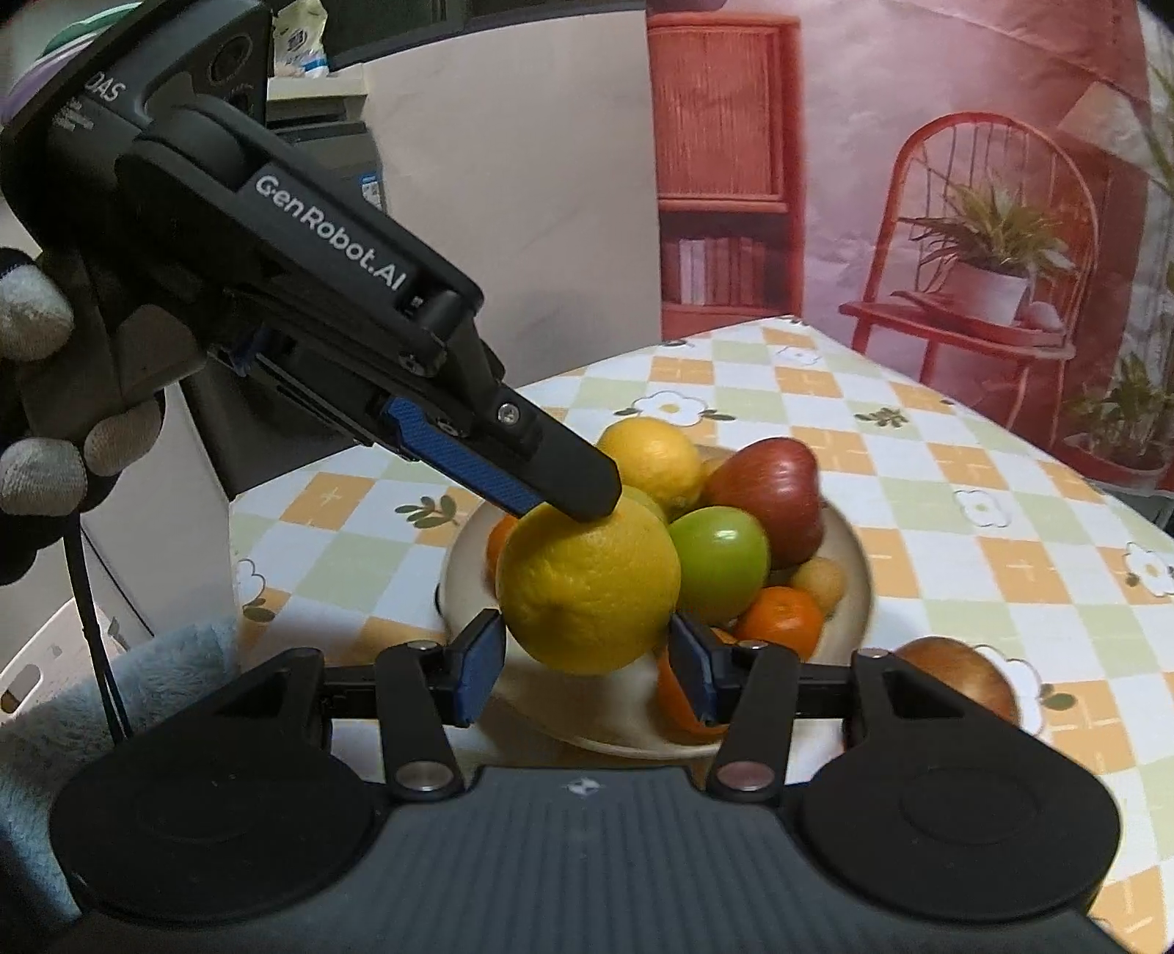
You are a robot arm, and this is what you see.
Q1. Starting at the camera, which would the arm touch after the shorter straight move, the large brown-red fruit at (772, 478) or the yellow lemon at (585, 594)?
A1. the yellow lemon

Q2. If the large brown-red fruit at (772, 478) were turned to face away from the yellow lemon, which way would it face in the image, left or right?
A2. right

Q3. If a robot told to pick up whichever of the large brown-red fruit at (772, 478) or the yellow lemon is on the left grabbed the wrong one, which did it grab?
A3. the large brown-red fruit

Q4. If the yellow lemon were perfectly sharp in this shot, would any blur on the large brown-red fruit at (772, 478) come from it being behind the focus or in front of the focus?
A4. behind the focus

